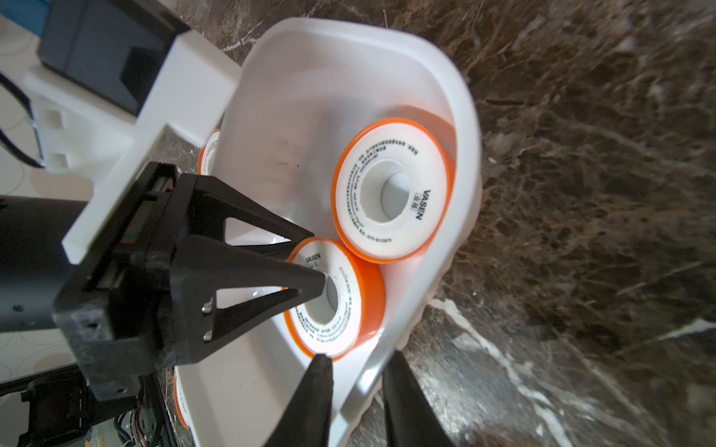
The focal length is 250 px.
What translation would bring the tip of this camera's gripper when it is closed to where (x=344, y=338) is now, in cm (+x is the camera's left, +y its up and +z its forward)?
(0.8, -1.2, 5.0)

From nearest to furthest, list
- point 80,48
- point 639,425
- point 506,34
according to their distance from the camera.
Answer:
1. point 80,48
2. point 639,425
3. point 506,34

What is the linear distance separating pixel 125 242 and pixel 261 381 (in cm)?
16.4

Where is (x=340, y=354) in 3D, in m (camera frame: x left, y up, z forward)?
(0.009, -0.072, 0.146)

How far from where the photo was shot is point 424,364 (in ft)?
0.47

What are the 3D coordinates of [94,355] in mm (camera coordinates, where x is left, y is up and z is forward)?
(98, -47, 94)

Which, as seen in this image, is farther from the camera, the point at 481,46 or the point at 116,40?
the point at 481,46

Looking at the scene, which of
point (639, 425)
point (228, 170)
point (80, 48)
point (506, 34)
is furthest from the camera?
point (228, 170)

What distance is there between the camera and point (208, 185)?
0.15 metres

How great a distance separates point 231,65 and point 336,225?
8.8cm

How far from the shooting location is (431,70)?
8.1 cm

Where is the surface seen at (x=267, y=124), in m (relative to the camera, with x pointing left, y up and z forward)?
(0.063, 0.064, 0.177)

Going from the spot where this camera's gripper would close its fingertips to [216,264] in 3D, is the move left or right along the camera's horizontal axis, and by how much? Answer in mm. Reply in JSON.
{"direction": "left", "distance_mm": 63}

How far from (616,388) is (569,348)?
17 mm

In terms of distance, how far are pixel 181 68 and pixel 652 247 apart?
17.5 centimetres

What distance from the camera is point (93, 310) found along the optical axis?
0.277 feet

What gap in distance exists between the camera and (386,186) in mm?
149

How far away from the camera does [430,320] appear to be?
14.2 cm

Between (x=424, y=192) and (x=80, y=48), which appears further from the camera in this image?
(x=424, y=192)

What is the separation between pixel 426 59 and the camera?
0.269 ft

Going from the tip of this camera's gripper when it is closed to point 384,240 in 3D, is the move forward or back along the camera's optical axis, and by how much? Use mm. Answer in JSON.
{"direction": "forward", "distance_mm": 37}

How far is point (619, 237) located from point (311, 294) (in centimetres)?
14.7

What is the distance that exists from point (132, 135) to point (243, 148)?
9.5cm

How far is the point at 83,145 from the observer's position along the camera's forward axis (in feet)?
0.32

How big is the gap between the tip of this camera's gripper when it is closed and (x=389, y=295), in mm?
61

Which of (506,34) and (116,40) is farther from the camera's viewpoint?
(506,34)

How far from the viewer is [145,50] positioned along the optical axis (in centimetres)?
7.5
